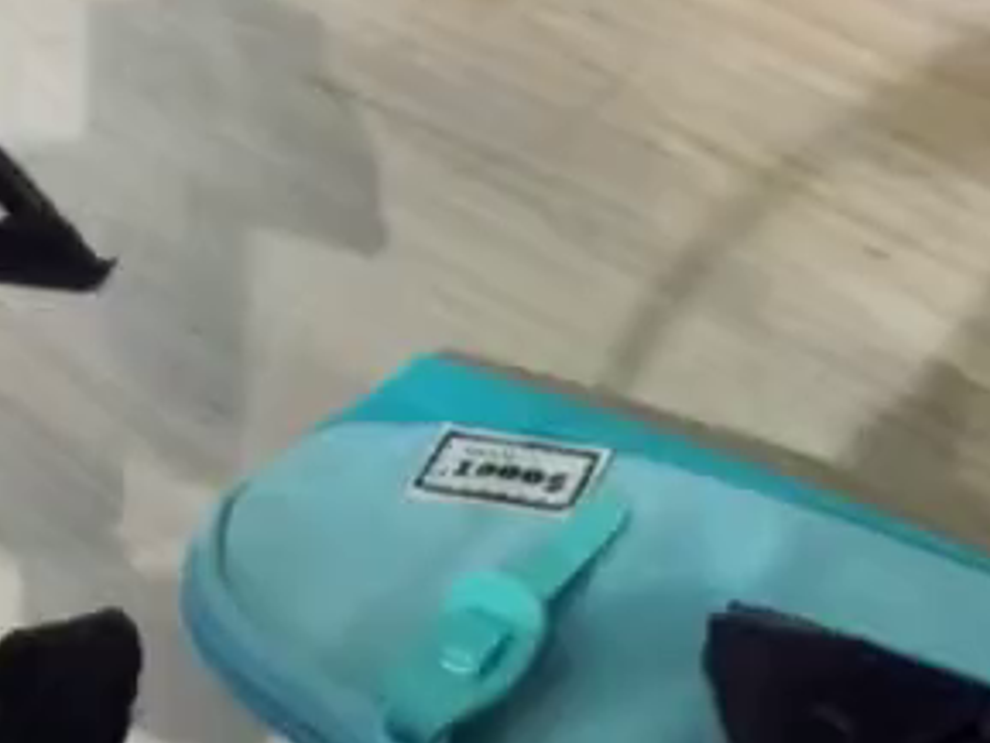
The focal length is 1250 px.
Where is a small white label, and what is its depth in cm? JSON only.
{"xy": [484, 467], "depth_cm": 23.8}
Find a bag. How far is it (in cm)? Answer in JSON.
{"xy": [460, 576], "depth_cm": 21.7}
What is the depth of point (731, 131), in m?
0.246
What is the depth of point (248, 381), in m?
0.307
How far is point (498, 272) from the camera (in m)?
0.273
